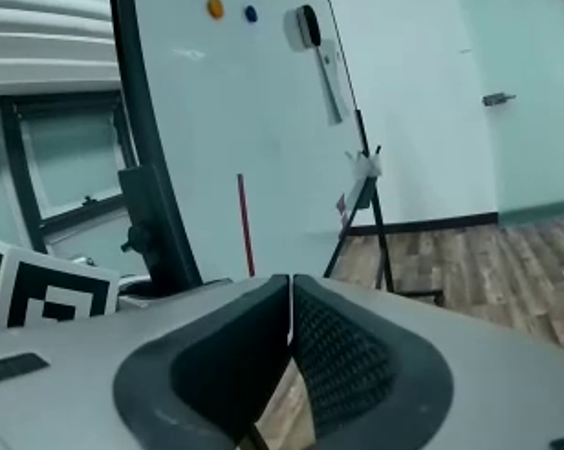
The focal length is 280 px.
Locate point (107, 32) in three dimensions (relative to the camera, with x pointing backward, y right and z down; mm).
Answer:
(-1285, -1141, -1132)

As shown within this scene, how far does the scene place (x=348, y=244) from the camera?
8.411 feet

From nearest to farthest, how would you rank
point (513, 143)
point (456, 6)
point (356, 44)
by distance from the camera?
point (456, 6) → point (513, 143) → point (356, 44)

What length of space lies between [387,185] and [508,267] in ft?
3.706

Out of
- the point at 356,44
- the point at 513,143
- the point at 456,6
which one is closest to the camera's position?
the point at 456,6

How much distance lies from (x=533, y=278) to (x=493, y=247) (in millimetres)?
448

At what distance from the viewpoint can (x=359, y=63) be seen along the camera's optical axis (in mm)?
1923

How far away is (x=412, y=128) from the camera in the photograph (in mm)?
1962

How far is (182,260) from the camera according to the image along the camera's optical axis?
0.815 feet

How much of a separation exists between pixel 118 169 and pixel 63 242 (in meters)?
0.729

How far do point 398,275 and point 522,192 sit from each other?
118.1 cm

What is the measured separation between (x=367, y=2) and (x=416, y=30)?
1.549 feet

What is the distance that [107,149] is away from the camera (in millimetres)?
2005

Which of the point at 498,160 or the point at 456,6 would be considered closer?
the point at 456,6

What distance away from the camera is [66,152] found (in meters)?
1.732

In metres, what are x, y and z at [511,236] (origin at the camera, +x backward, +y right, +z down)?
(-1.754, 1.685, 0.193)

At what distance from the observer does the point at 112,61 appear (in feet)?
5.406

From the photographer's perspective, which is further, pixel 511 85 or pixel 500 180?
pixel 500 180

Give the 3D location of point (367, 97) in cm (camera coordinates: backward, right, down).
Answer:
(-202.7, 70.8, -101.1)

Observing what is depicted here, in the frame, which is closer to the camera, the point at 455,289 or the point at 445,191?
the point at 455,289

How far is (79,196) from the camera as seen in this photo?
1860 millimetres

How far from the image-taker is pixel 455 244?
6.453 feet

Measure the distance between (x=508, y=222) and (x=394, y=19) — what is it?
6.158 ft
